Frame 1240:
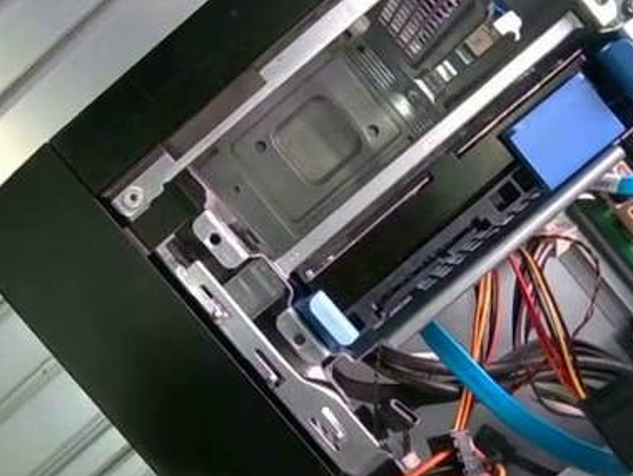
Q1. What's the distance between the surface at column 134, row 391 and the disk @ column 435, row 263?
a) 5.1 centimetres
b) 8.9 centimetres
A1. b

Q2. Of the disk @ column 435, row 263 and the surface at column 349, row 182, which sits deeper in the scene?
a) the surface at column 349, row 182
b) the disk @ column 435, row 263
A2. a

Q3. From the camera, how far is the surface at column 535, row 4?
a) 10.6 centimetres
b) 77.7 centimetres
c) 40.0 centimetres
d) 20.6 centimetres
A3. d

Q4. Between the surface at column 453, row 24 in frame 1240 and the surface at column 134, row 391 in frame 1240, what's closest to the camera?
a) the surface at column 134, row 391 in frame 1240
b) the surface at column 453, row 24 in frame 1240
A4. a

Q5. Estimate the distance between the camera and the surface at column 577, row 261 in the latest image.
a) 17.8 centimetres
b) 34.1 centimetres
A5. b

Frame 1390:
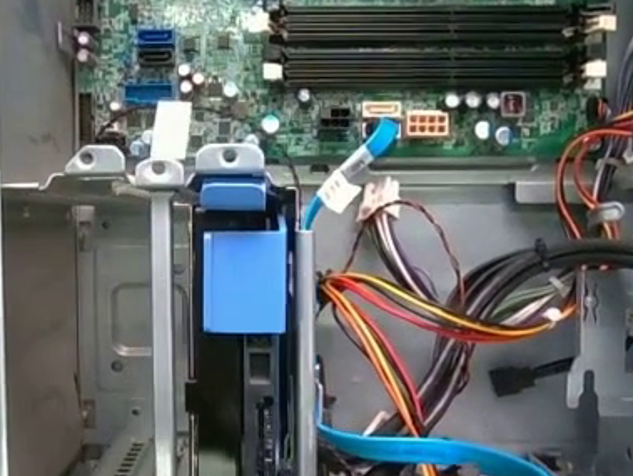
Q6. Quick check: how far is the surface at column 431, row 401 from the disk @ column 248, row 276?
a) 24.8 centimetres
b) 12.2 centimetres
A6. b

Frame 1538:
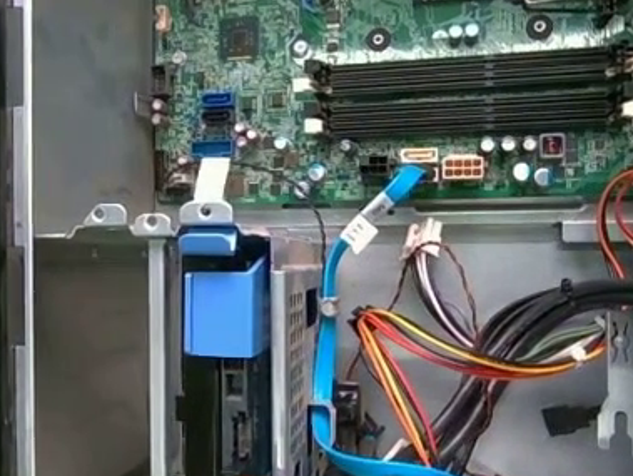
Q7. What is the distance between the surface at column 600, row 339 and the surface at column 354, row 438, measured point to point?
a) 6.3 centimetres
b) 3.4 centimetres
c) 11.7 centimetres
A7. c

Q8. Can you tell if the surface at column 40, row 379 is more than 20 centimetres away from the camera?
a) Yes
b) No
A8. a

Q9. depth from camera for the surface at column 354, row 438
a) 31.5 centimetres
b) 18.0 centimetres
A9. a

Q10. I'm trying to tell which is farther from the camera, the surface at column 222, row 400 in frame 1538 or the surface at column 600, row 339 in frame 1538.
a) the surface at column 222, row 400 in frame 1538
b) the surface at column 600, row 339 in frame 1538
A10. b

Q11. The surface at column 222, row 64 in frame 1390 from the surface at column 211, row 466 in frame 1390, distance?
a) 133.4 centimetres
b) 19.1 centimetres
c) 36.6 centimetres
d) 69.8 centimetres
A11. b

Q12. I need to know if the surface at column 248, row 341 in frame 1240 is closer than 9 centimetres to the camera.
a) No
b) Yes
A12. a

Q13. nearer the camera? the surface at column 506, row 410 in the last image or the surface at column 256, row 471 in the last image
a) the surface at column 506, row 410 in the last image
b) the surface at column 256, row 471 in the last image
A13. b

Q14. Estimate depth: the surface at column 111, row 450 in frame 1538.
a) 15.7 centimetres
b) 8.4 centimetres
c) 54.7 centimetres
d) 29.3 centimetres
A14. d

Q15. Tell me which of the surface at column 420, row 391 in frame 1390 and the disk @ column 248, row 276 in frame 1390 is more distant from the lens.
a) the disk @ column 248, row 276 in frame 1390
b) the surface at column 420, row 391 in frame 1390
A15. b

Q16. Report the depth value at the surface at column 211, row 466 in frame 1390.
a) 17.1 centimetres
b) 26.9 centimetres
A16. a

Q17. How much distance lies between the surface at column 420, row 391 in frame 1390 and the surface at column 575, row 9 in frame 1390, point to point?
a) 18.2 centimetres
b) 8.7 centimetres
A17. a

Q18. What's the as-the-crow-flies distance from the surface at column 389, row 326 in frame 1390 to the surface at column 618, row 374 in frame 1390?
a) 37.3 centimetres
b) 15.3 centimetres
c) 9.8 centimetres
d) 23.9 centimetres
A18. c

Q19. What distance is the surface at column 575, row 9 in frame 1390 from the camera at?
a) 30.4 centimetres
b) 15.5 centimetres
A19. a

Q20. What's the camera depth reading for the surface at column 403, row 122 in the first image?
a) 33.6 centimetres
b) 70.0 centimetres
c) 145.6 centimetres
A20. a

